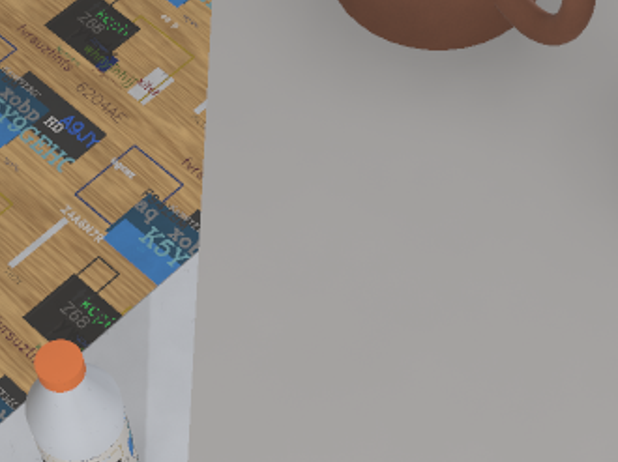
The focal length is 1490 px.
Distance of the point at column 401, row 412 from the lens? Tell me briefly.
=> Roughly 43.7 centimeters from the viewpoint.
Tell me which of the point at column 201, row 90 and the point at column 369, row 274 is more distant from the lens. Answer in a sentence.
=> The point at column 201, row 90 is further away.
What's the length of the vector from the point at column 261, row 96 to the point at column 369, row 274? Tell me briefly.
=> approx 7.7 centimeters
